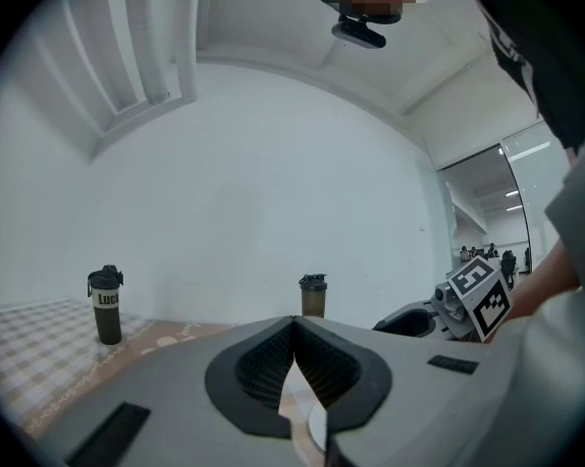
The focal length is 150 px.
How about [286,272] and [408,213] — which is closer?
[286,272]

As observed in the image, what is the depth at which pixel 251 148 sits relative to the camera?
2.342ft

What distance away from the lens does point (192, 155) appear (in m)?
0.61

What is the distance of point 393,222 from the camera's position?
977mm

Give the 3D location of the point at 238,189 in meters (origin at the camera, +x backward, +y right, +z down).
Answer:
(-0.660, -0.241, -0.198)

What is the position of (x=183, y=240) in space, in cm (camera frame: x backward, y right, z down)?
(-55.0, -43.9, 2.7)

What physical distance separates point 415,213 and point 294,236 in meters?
1.15

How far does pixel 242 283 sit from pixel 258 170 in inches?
20.63

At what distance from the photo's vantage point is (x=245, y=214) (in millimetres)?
651

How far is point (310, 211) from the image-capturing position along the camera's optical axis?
75.9cm

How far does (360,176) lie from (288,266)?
0.75 meters

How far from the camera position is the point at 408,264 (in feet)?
3.17

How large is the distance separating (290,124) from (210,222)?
73.6cm

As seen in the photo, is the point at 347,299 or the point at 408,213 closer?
the point at 347,299

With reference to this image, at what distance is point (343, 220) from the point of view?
0.82 metres

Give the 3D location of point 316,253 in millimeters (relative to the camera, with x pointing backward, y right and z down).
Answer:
(-731, 116, 99)

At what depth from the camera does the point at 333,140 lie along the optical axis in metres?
0.92

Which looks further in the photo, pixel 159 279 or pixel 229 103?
pixel 229 103

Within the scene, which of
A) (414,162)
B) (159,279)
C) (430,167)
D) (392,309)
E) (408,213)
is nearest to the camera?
(159,279)

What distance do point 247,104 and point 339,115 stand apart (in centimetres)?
70.8

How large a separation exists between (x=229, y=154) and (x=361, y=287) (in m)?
0.98

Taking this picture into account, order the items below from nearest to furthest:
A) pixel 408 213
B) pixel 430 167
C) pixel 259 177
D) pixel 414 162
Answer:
1. pixel 259 177
2. pixel 408 213
3. pixel 414 162
4. pixel 430 167

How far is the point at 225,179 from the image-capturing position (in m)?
0.65
